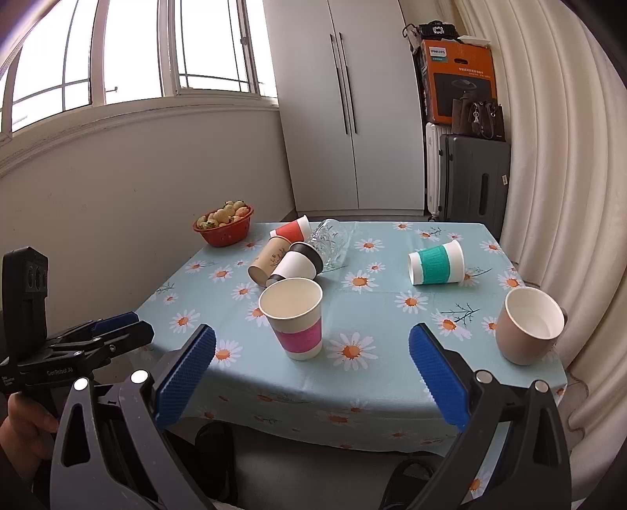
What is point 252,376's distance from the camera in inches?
11.22

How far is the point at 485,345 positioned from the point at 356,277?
261 mm

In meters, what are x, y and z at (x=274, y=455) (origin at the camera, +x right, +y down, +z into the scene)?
(-0.099, 0.532, 0.495)

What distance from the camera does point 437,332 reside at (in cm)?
29.8

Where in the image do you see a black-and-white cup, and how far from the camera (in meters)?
[296, 265], 0.402 meters

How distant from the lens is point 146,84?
0.594 metres

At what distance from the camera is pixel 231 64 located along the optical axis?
3.482ft

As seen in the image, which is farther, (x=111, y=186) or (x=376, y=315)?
(x=111, y=186)

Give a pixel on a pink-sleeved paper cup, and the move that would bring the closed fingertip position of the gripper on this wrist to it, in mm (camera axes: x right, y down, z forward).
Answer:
[294, 317], offset (-18, 23, 120)

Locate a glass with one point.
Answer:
(329,239)

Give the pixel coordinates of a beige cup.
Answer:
(528, 324)

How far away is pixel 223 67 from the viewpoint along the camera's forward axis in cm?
100.3

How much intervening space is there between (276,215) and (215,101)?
3.024ft

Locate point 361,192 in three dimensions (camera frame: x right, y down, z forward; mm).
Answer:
(374, -504, 1710)

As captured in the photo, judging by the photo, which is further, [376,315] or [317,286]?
[376,315]

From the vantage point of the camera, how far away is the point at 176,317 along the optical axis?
0.408 metres

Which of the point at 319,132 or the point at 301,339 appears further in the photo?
the point at 319,132

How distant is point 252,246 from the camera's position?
622 millimetres

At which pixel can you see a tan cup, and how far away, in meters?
[267,258], 0.444 meters

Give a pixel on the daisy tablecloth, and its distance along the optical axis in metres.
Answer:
[384,376], 0.258 metres

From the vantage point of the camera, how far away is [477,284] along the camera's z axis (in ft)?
1.174

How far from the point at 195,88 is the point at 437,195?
1497mm

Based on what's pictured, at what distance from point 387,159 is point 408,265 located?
4.386ft
